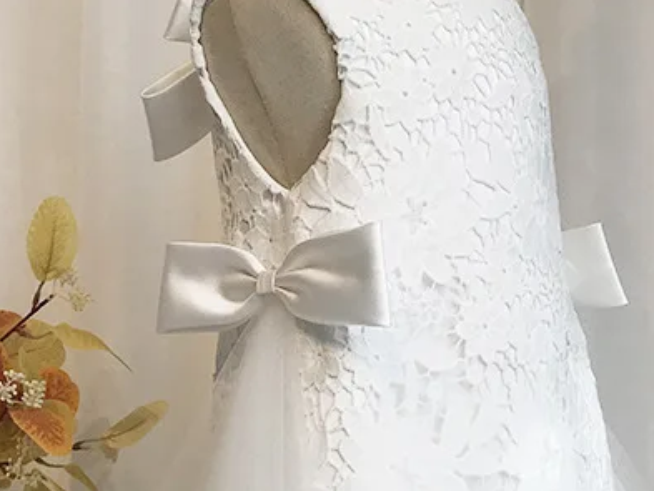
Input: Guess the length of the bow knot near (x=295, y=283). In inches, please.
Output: approximately 4.3 inches
